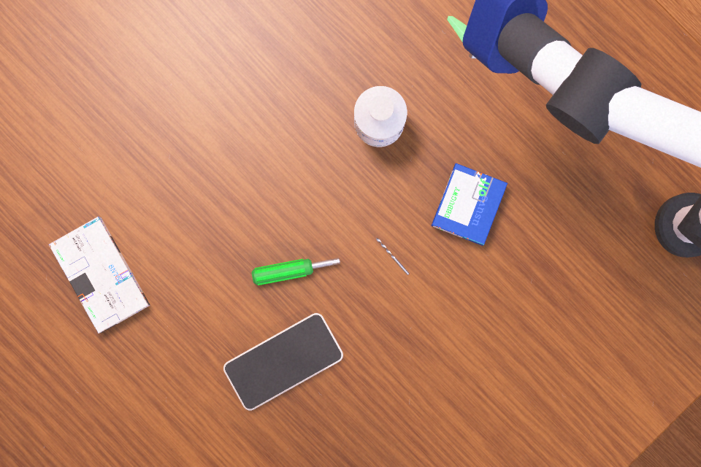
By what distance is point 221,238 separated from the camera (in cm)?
193.3

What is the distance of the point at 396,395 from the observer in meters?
1.924

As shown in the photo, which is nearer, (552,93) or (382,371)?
(552,93)

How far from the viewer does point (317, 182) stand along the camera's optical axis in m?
1.935

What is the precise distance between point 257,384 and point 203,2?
50.2 centimetres

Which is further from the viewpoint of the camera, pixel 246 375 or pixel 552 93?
pixel 246 375

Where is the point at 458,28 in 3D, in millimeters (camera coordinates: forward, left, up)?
(1582, -114, 218)

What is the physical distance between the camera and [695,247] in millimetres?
1896

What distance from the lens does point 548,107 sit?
1425 millimetres

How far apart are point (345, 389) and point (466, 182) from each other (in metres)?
0.310

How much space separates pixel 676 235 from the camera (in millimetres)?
1896

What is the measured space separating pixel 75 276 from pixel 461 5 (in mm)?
610

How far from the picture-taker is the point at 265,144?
1938mm

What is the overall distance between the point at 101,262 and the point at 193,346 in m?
0.159

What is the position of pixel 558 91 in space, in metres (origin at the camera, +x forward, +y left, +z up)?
(1.415, -0.197, 0.135)

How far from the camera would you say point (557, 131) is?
193.7 centimetres
